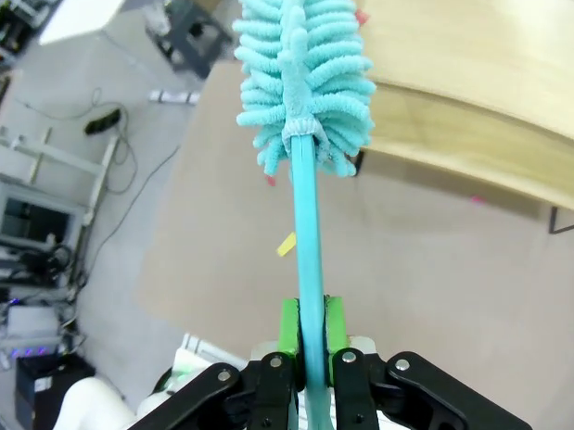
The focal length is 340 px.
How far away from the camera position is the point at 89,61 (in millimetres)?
2337

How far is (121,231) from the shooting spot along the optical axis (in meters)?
1.838

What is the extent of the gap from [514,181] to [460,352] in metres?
0.313

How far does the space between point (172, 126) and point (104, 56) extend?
1193 mm

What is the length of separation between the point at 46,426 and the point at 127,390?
0.628 meters

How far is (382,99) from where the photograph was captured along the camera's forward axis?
45.4 centimetres

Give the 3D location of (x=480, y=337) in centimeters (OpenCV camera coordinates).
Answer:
(34.1, 21.5, 49.8)

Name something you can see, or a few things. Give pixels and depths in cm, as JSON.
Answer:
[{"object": "fluffy teal duster", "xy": [305, 71], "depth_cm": 12.6}]

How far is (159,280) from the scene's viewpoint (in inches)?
27.43

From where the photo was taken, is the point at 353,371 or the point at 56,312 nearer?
the point at 353,371

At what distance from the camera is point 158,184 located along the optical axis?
1829mm

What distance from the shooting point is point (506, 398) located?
45.8 cm

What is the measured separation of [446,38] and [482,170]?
207 millimetres

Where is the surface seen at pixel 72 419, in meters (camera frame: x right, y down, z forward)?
(-0.353, 0.332, 0.397)

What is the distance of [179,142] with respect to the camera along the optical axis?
72.68 inches

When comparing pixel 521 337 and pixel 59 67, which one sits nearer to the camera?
pixel 521 337

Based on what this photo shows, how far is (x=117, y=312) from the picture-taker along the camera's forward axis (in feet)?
5.733

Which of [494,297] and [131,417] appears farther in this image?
[494,297]
